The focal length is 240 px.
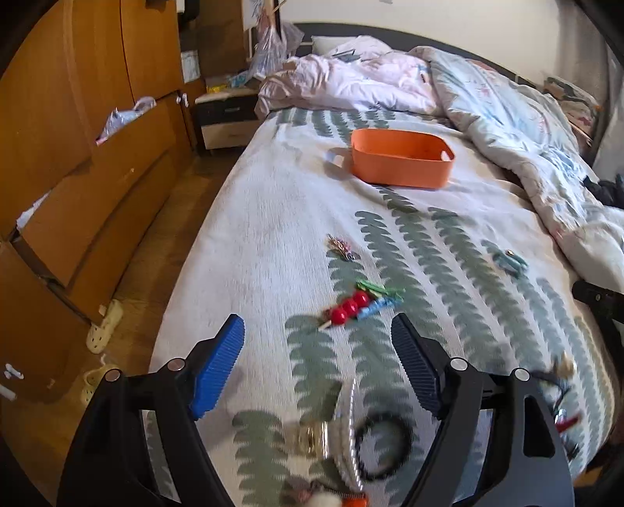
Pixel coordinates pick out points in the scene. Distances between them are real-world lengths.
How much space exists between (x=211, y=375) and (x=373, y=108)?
88.9 cm

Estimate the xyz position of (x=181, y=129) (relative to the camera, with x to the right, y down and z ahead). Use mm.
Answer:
(-806, -767, 1169)

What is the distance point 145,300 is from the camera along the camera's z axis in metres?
0.74

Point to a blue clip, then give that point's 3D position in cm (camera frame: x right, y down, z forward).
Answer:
(374, 308), at (6.8, 5.9, 25.3)

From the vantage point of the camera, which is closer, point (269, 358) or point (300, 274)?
point (269, 358)

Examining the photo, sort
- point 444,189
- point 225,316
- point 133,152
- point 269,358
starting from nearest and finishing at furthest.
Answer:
1. point 269,358
2. point 225,316
3. point 444,189
4. point 133,152

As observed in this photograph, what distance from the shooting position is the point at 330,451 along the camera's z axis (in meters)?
0.16

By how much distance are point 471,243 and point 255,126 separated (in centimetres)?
134.2

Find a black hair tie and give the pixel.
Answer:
[384, 445]

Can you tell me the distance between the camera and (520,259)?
281 millimetres

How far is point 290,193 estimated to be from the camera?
390mm

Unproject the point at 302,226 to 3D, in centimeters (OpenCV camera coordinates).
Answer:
(-1.4, -4.0, 33.8)

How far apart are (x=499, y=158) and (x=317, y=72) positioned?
25.80 inches

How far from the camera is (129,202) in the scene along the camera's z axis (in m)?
0.70

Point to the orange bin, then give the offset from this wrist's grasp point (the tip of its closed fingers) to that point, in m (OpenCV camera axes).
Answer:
(402, 158), offset (0.150, -0.196, 0.233)

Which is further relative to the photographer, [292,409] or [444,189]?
[444,189]

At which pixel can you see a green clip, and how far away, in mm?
[380,289], 269 mm

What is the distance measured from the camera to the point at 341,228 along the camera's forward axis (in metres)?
0.34

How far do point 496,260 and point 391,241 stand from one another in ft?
0.56

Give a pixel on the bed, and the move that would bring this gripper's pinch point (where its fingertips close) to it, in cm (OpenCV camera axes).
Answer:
(273,218), offset (-5.8, -8.7, 22.0)

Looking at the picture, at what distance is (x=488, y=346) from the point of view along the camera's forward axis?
8.12 inches

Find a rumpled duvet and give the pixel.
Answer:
(507, 129)

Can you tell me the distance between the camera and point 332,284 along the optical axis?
28.0 cm
